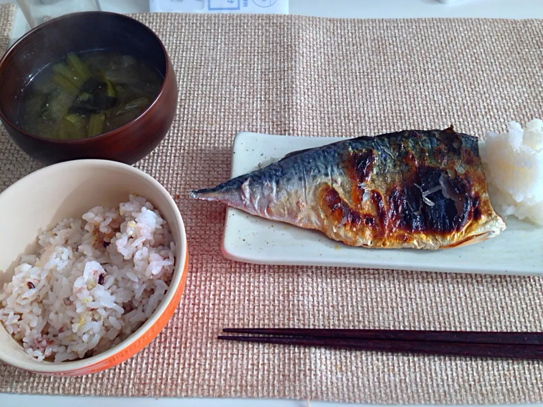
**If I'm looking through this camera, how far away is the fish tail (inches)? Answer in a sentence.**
It's 15.8 inches away.

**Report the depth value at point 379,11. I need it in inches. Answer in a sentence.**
The camera is 21.5 inches from point 379,11.

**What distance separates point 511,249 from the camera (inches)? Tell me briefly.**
Roughly 15.5 inches from the viewpoint.

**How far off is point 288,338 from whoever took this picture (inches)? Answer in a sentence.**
It's about 14.9 inches away.

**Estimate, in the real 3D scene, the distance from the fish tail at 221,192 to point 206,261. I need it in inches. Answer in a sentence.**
They're about 1.9 inches apart.

